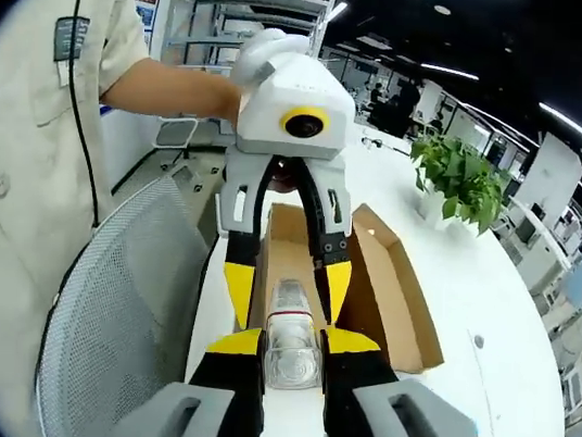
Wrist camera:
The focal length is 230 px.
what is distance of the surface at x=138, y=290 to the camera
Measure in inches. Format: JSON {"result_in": 9.7}
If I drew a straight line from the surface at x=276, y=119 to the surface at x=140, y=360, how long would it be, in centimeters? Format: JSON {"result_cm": 33.0}
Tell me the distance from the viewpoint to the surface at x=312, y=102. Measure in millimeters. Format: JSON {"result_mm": 111}
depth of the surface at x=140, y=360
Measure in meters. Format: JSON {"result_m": 0.216}
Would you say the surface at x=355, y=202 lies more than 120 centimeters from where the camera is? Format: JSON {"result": false}
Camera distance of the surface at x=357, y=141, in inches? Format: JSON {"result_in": 47.1}
